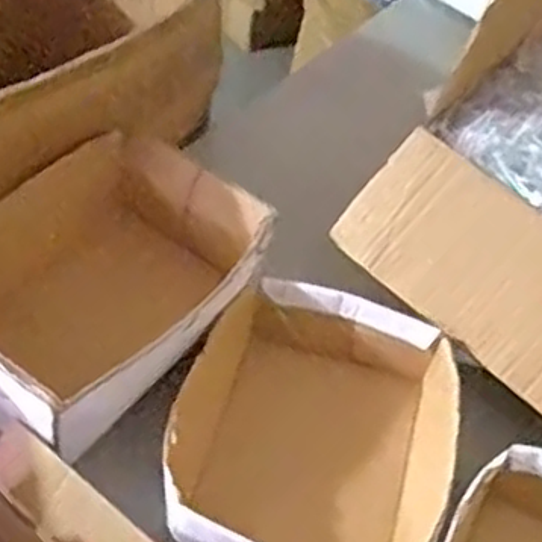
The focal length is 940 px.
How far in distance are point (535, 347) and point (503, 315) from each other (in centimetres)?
3.4

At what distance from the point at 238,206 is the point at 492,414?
0.273 metres

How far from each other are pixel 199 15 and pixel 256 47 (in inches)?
62.91

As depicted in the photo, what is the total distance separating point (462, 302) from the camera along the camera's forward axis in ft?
2.479

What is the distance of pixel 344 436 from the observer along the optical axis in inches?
29.33

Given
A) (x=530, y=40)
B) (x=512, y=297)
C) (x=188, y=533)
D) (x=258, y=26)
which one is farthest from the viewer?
(x=258, y=26)

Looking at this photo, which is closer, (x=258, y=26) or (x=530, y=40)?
(x=530, y=40)

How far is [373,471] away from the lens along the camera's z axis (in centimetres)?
73.4

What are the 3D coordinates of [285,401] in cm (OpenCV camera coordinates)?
(1.1, 10.4, 75.0)

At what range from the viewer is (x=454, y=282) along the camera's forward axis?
762 millimetres

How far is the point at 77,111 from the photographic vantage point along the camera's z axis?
2.608 ft

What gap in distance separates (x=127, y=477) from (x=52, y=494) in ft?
0.282

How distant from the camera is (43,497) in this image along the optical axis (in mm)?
645

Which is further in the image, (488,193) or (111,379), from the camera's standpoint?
(488,193)

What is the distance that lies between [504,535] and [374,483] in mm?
101

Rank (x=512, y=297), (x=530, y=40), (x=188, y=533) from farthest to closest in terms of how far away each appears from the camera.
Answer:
(x=530, y=40), (x=512, y=297), (x=188, y=533)

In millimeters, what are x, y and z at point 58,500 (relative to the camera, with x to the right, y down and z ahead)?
(-148, 160, 645)

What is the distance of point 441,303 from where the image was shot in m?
0.758

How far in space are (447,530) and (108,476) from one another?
0.260m

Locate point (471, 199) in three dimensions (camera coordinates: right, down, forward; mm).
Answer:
(162, -58, 779)

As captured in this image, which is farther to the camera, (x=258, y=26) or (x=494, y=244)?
(x=258, y=26)

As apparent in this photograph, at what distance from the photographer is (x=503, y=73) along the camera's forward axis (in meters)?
0.879

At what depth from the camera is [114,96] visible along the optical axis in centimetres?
81.6
